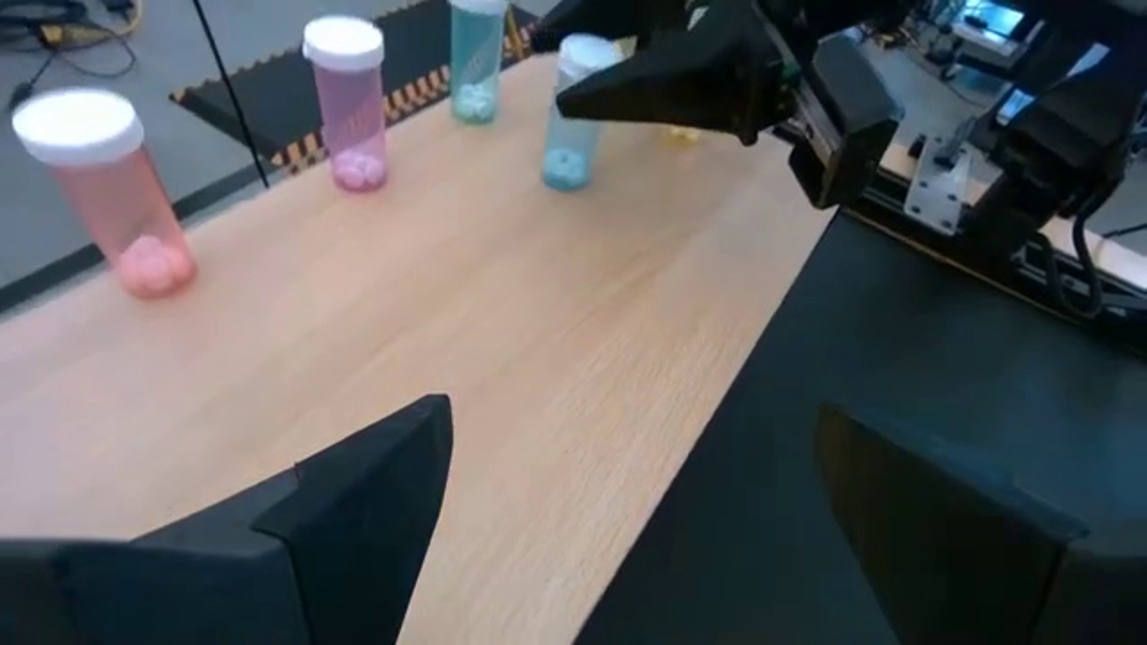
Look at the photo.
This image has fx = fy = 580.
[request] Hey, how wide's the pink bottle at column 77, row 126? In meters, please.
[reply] 0.024 meters
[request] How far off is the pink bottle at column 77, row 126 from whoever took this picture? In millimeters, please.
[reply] 151 millimeters
